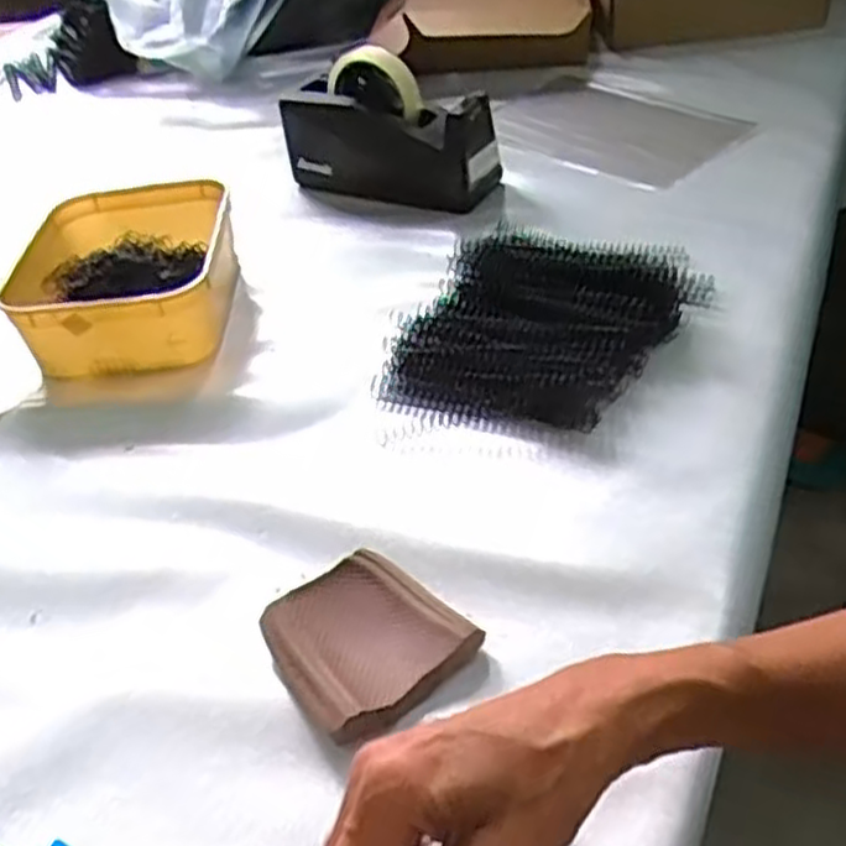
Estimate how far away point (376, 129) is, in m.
0.824
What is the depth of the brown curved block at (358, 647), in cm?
45.3
